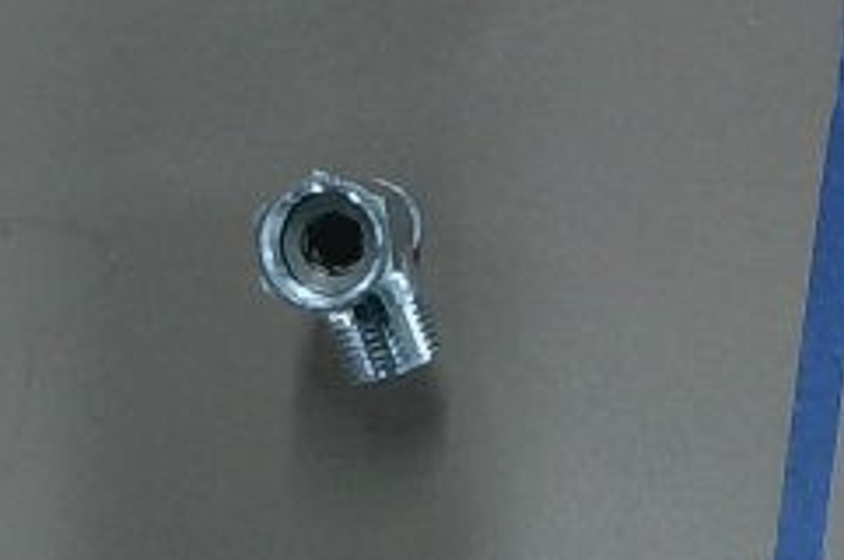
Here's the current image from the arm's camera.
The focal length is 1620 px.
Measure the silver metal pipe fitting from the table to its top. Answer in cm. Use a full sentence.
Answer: The silver metal pipe fitting stands 6.0 cm high.
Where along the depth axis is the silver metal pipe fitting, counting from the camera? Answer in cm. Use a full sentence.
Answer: The estimated depth of the silver metal pipe fitting from the camera is 29.8 cm.
